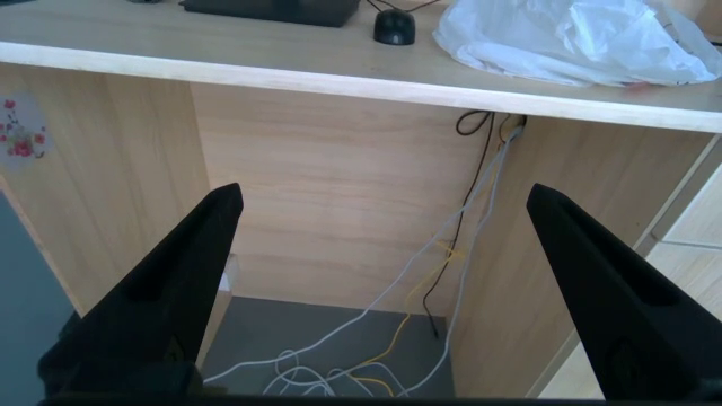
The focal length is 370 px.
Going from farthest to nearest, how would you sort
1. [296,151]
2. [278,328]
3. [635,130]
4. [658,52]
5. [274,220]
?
1. [278,328]
2. [274,220]
3. [296,151]
4. [635,130]
5. [658,52]

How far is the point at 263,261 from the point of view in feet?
3.770

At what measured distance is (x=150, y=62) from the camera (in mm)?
336

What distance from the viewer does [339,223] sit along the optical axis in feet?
3.400

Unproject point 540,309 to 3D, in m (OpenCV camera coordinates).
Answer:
(0.322, 0.171, 0.640)

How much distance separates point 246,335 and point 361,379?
0.379m

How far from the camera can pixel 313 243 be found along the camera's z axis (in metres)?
1.089

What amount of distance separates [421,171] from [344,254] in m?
0.354

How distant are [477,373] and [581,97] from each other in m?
0.766

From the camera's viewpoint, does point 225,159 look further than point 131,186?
Yes

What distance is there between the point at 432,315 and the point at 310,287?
1.371ft

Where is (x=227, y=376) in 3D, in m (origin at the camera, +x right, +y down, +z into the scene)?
(-0.372, 0.472, 1.056)

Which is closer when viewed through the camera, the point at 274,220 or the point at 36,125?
the point at 36,125

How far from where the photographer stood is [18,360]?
1.007m

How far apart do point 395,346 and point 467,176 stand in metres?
0.572

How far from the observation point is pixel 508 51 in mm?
352

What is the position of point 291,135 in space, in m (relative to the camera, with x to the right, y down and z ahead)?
(-0.158, -0.182, 0.884)

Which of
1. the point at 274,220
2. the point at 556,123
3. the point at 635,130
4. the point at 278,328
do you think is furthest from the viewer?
the point at 278,328

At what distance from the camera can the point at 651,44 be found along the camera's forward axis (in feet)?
0.908

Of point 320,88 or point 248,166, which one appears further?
point 248,166

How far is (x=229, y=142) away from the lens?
907 millimetres

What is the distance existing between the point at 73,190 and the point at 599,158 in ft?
2.583

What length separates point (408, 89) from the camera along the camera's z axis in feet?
1.066
